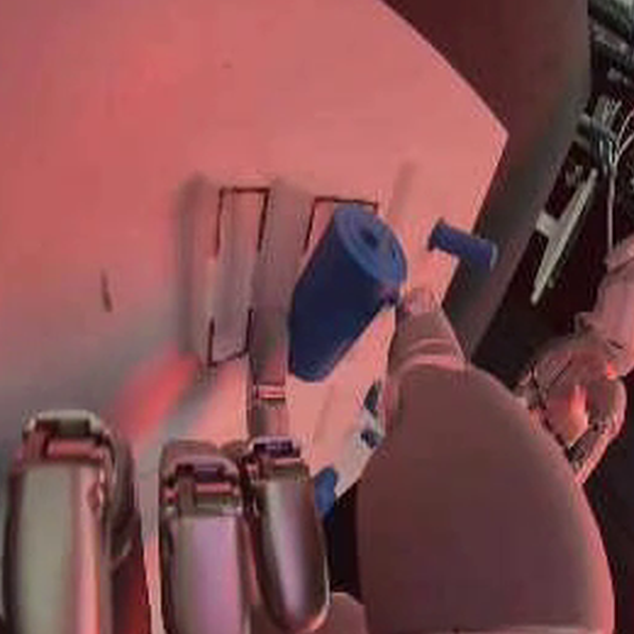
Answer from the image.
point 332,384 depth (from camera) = 0.224 metres
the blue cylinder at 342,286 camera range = 0.117 metres
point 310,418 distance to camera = 0.225 metres
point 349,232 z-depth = 0.117 metres
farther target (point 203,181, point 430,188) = point 430,188
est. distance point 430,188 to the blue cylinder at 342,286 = 0.125 metres
